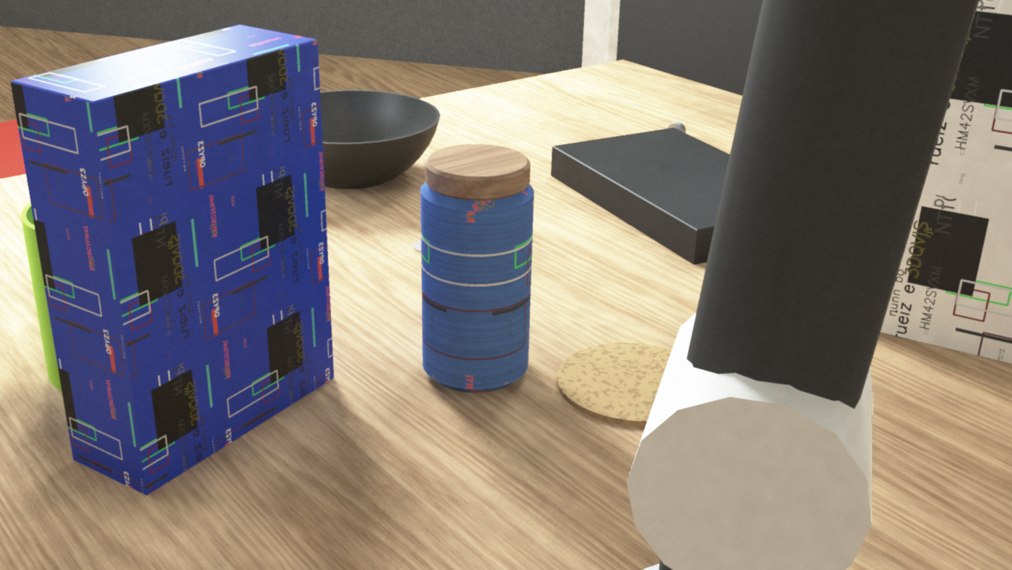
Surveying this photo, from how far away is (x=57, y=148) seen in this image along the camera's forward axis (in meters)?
0.563

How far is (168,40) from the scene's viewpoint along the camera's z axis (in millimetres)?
4591

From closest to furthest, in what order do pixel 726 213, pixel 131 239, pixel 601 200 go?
pixel 726 213, pixel 131 239, pixel 601 200

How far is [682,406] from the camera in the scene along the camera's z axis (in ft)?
1.320

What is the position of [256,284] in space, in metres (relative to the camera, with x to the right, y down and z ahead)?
(-0.144, 0.000, 0.663)

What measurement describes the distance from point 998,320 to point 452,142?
59.5cm

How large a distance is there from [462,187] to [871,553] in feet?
0.990

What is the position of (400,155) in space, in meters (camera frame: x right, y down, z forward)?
(-0.095, -0.115, 1.029)

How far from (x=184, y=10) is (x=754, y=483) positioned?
14.697 ft

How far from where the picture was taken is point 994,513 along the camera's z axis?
633 millimetres

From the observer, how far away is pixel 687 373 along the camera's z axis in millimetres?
427

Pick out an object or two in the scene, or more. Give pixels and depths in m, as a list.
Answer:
- box [180, 243]: 0.604 m
- jar [476, 266]: 0.694 m

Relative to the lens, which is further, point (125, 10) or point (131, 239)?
point (125, 10)

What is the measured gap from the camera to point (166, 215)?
0.591 metres

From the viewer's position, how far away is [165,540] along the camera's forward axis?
1.957ft

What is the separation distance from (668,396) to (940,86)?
14.4 centimetres

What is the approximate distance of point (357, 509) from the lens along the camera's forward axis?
2.047ft

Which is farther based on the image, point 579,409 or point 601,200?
point 601,200
